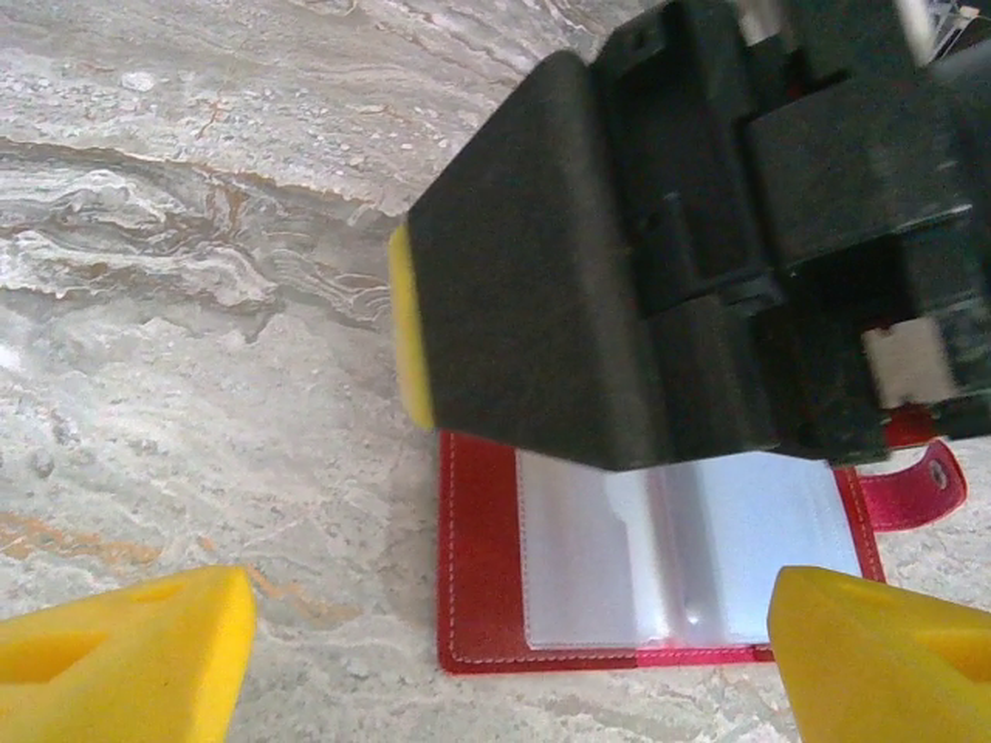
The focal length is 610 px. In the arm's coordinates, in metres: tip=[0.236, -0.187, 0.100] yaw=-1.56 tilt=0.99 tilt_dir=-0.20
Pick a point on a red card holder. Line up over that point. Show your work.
Red card holder: pixel (480, 568)
Spot straight below the gripper: (418, 648)
Error right in the picture: about 0.016 m
Error up in the picture: about 0.022 m
Picture right, in the arm's axes = (cos(yaw), sin(yaw)) = (cos(-1.56), sin(-1.56)) = (0.011, -1.000)
Picture up, in the arm's axes = (-sin(yaw), cos(yaw)) = (1.000, 0.011)
Move = error right * picture right + error up * picture up = 0.016 * (0.011, -1.000) + 0.022 * (1.000, 0.011) = (0.022, -0.016) m
Target = tip + move = (0.236, -0.187) + (0.022, -0.016) = (0.258, -0.203) m
Distance to move = sqrt(0.022^2 + (-0.016)^2) = 0.027 m
Lined up before moving (within 0.02 m)? 0.027 >= 0.02, so no
